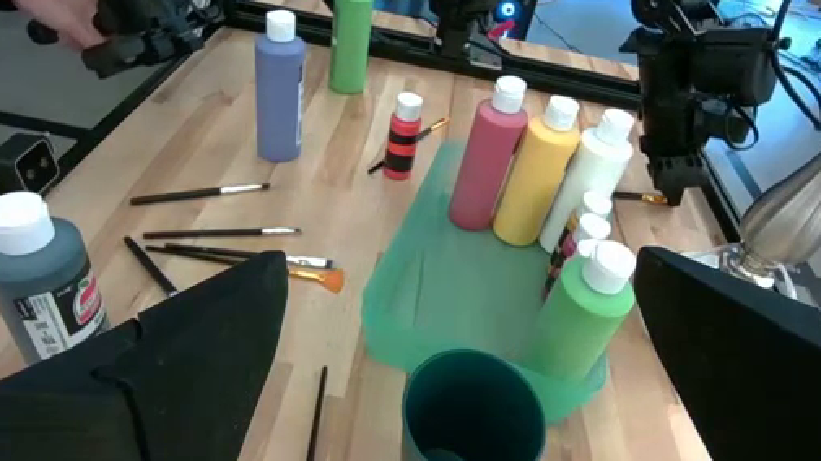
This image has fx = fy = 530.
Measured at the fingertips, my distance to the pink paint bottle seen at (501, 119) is 38 centimeters.
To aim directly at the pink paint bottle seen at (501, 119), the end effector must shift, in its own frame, down.
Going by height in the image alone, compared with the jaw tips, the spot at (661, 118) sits higher.
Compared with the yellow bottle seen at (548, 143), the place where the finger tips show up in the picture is lower.
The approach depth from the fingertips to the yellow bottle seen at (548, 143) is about 36 centimeters.
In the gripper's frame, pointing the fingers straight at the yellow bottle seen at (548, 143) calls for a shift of 10 centimeters to the right and 8 centimeters down.
